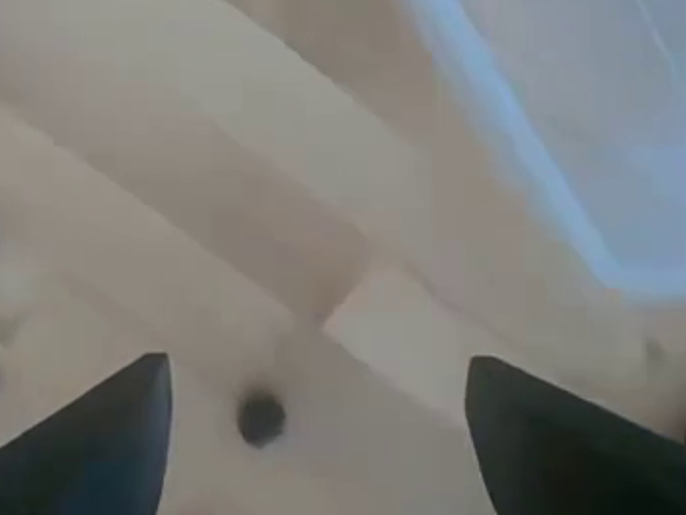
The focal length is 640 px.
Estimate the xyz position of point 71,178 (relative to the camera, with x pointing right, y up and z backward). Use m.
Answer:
(-0.121, 0.035, -0.278)

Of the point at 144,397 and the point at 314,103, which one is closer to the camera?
the point at 144,397

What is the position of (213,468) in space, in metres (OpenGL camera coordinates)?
(-0.062, -0.100, -0.298)

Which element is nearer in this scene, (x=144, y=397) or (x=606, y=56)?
(x=144, y=397)

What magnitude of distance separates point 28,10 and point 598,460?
11.24 inches

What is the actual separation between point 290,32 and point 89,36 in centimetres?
8.7

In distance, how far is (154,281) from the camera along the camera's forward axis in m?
0.286

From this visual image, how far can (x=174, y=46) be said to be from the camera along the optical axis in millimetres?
274

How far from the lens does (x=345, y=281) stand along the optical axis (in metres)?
0.292

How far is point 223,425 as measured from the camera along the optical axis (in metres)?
0.296

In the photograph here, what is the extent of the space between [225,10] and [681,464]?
25.4cm

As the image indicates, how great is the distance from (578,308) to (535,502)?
227 millimetres

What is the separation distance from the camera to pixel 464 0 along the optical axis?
0.921ft

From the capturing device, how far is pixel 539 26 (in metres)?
0.285

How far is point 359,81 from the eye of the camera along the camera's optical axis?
28.2cm

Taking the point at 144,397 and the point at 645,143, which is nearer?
the point at 144,397

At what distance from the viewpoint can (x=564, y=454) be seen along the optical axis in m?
0.081

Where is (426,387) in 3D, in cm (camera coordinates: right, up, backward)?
(3.8, -6.0, -30.0)

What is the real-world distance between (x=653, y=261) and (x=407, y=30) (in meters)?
0.150

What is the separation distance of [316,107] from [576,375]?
0.556 feet

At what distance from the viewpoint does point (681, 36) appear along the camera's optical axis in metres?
0.290
